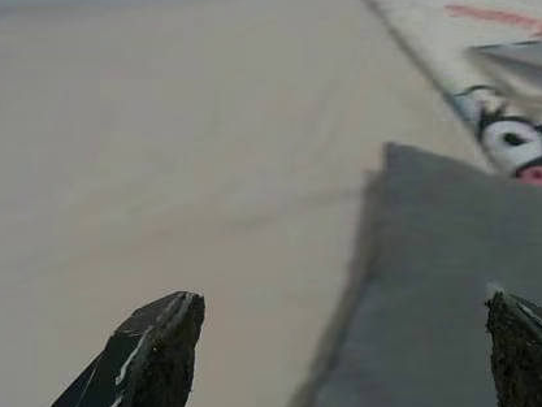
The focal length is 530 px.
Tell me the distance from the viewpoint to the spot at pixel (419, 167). 44.8 centimeters from the camera.
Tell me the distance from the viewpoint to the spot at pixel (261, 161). 54.2 centimeters from the camera.
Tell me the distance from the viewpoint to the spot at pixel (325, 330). 41.3 centimeters from the camera.
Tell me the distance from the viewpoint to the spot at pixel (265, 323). 41.4 centimeters from the camera.
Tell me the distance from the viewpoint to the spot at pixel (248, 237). 47.4 centimeters from the camera.
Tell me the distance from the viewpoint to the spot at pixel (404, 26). 72.2 centimeters from the camera.
